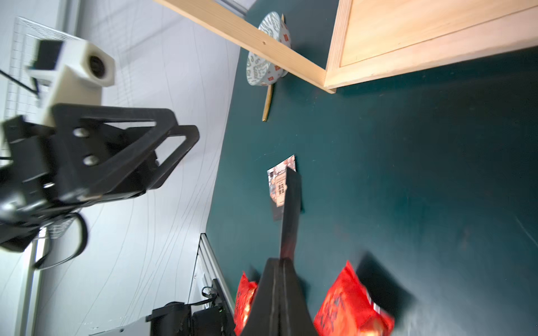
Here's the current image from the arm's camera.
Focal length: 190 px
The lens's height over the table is 20.1 cm.
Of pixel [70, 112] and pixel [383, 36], pixel [70, 112] is higher.
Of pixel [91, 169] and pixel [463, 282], pixel [91, 169] is higher.
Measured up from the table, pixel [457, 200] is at 0.0 cm.
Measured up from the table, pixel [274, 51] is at 11.0 cm.
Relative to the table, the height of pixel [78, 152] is 23.8 cm.
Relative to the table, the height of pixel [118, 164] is 21.6 cm.
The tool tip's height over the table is 13.8 cm.
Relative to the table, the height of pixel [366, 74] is 2.3 cm.
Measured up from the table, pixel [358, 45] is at 2.1 cm.
